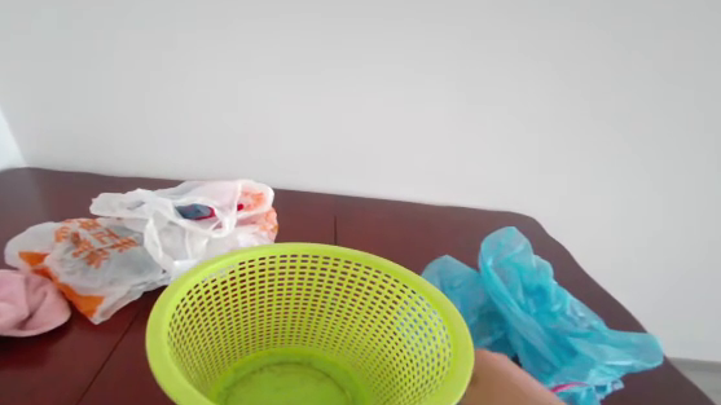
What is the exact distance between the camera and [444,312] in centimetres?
36.3

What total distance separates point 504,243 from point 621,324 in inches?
11.98

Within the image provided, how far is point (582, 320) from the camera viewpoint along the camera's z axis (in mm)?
619

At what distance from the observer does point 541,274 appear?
2.312ft

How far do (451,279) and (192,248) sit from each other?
1.424ft

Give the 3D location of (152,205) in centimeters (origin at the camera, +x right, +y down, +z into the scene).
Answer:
(-30.1, 0.5, 55.5)

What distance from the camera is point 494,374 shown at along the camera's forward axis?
415mm

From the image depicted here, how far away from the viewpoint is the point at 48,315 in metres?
0.467

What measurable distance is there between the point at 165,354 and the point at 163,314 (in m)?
0.048

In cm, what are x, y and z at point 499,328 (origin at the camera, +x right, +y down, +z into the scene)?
(21.4, 26.0, 62.3)

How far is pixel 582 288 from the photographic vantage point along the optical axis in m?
0.783

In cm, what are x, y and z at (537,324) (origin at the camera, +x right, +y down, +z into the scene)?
(25.6, 23.6, 59.2)

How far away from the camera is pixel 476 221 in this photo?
112.5cm

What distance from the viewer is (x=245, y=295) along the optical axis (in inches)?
15.92

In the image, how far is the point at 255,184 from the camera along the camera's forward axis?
2.092 ft
